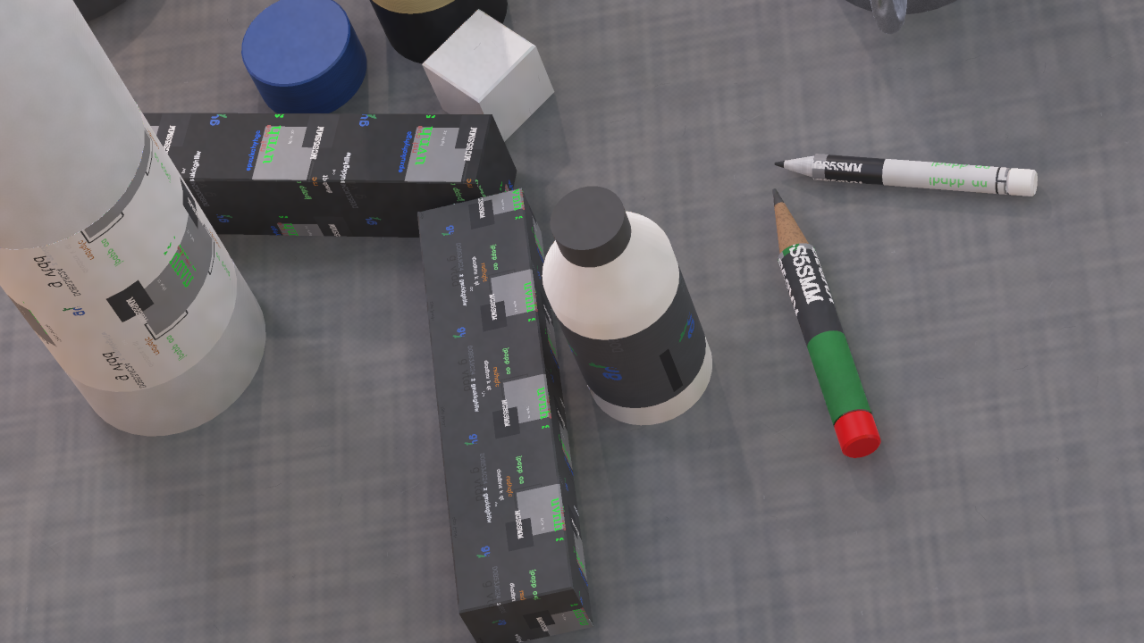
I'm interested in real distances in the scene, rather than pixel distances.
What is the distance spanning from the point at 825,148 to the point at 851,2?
79mm

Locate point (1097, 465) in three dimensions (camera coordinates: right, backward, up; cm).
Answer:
(21.2, -117.2, -5.8)

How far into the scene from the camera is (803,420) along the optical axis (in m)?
1.214

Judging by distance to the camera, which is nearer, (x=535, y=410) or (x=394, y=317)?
(x=535, y=410)

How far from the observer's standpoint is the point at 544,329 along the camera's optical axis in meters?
1.238

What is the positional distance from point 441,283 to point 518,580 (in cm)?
15.1

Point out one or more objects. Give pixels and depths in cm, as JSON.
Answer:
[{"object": "cylinder", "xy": [304, 56], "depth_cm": 134.2}, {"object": "marker", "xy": [824, 338], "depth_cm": 121.3}]

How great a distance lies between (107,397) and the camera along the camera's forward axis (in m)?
1.261

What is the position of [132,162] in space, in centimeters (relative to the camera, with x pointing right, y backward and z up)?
(-17.5, -116.0, 6.4)

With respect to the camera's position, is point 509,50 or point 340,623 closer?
point 340,623

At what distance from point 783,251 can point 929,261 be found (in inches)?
2.45

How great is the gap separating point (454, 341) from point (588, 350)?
0.072m

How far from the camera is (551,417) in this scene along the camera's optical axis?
3.942ft

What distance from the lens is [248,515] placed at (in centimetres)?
125.3

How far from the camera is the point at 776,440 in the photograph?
1212mm

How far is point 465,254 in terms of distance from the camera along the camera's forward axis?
4.107 ft

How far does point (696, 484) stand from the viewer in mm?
1210

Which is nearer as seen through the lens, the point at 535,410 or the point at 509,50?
the point at 535,410
